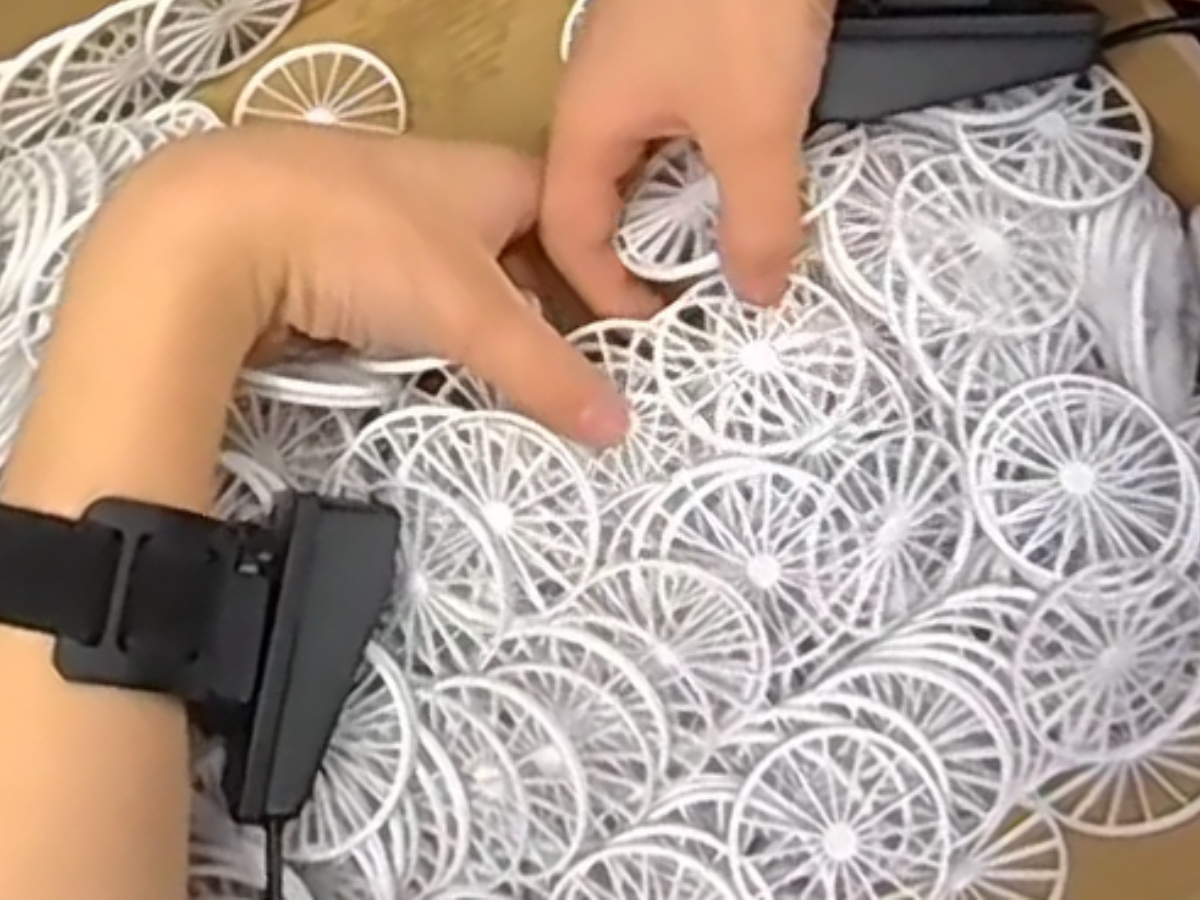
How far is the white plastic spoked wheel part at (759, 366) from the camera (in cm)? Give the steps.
Endpoints: (651, 356), (867, 356)
Physical size ≈ 5.4 cm
Size in the image = 867 - 651 = 216 px
Focal length ≈ 1410 px
Depth = focal length * physical size / size in the image = 1410 * 5.4 / 216 = 35.3 cm
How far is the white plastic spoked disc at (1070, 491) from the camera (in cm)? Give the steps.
Endpoints: (967, 480), (1199, 482)
Physical size ≈ 5.6 cm
Size in the image = sqrt((1199 - 967)^2 + (482 - 480)^2) = 232 px
Depth = focal length * physical size / size in the image = 1410 * 5.6 / 232 = 34.0 cm
